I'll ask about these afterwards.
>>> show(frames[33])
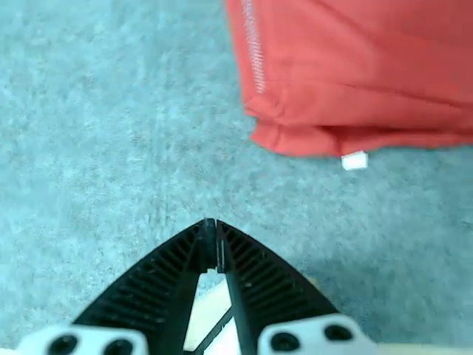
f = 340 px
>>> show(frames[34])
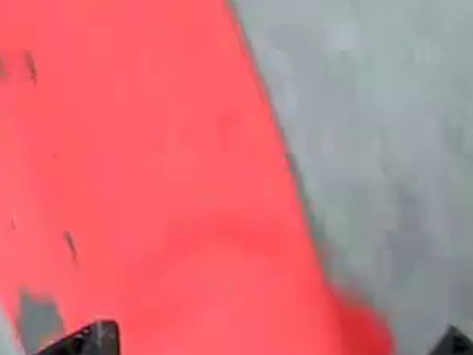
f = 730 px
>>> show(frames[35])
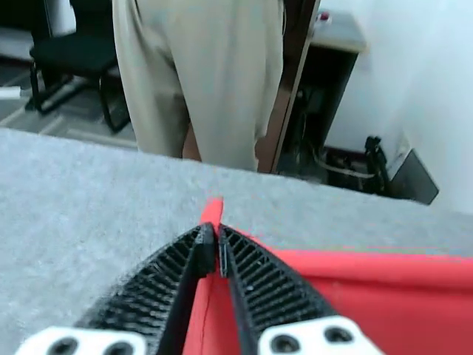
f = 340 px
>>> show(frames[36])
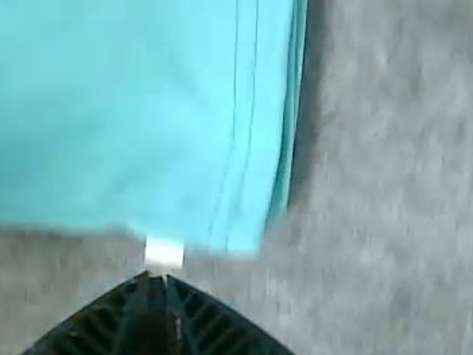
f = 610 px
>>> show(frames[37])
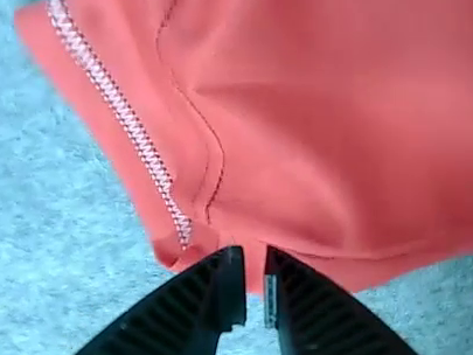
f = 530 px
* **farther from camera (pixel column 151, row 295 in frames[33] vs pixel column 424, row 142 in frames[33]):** pixel column 424, row 142 in frames[33]
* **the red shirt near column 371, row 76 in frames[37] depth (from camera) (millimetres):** 151
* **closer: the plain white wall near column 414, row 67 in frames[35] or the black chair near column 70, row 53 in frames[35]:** plain white wall
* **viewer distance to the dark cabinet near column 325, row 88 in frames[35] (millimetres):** 1429
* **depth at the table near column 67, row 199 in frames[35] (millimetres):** 538
